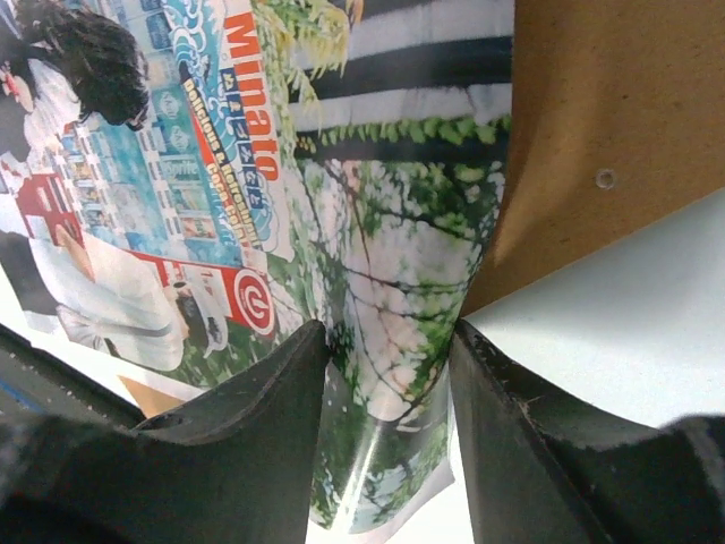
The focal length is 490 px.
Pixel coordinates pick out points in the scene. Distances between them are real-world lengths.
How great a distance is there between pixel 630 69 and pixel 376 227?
0.064m

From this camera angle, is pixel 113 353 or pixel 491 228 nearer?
pixel 491 228

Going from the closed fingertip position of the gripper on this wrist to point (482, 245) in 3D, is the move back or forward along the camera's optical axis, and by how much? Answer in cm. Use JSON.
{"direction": "back", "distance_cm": 3.1}

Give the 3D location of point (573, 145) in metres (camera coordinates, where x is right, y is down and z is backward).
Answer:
(0.048, -0.029, -0.108)

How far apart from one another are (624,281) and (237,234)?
0.442 feet

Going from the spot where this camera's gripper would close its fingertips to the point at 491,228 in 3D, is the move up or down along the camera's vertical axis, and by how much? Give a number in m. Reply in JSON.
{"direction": "up", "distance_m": 0.028}

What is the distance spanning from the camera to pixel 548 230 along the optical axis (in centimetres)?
11.9

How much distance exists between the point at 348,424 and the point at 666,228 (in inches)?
3.91

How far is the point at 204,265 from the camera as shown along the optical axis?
0.211 m

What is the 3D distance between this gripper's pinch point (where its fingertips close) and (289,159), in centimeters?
6.2

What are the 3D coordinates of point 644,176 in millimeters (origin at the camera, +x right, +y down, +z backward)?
(61, -21, -102)

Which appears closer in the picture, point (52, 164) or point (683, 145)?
point (683, 145)

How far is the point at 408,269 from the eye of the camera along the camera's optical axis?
0.391 ft

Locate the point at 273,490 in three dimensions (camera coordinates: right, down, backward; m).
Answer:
(-0.014, 0.036, -0.080)

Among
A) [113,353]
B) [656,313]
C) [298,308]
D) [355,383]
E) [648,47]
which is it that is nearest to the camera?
[648,47]

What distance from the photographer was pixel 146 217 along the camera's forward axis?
222 millimetres

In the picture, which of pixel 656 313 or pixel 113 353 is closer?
pixel 656 313

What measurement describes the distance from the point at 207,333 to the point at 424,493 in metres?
0.124

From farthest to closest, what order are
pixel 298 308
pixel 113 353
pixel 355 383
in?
pixel 113 353, pixel 298 308, pixel 355 383

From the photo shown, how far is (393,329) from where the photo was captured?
12.7cm

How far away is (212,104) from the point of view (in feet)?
0.558

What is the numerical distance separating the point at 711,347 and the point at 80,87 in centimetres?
24.7

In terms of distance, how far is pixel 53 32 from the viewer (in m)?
0.209

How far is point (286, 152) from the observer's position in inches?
6.12

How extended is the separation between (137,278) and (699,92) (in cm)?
24.4

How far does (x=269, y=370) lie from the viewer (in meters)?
0.103

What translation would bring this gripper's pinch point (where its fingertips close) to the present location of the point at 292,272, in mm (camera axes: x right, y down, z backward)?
(-32, -18, -26)
